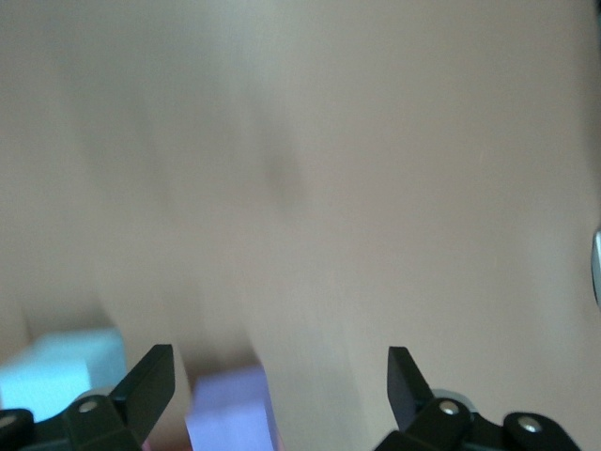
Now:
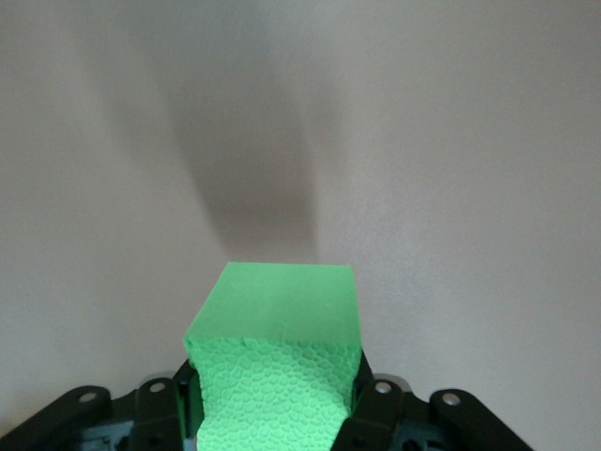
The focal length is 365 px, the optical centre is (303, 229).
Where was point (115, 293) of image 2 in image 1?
[75, 203]
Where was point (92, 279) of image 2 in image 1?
[55, 189]
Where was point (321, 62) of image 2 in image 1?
[266, 23]
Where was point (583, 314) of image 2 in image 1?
[470, 231]
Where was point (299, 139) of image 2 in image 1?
[248, 76]
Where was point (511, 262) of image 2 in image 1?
[411, 184]
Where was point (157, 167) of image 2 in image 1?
[132, 90]
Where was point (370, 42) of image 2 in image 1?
[300, 14]
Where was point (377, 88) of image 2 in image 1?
[306, 45]
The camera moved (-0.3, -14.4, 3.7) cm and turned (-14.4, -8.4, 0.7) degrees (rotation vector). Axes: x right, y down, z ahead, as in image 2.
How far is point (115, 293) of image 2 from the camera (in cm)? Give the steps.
Same point in image 1: (75, 203)
Lens distortion: small
Corrected for the turn = (75, 203) rotated by (14.4, 8.4, -0.7) degrees = (134, 115)
Disparity in y = 115 - 293 = -178 px
Pixels from centre = 115 - 229 = -114 px
Depth = (focal length * move down - pixels from centre * move ahead) / disparity = (365 * (-14.4) - (-114) * 3.7) / (-178) = (-5256 - (-421.8)) / (-178) = -4834.2 / (-178) = 27.2 cm
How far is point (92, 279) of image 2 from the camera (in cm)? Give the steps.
Same point in image 1: (55, 189)
Lens distortion: small
Corrected for the turn = (55, 189) rotated by (14.4, 8.4, -0.7) degrees = (114, 102)
Disparity in y = 102 - 279 = -177 px
Pixels from centre = 102 - 229 = -127 px
Depth = (focal length * move down - pixels from centre * move ahead) / disparity = (365 * (-14.4) - (-127) * 3.7) / (-177) = (-5256 - (-469.9)) / (-177) = -4786.1 / (-177) = 27.0 cm
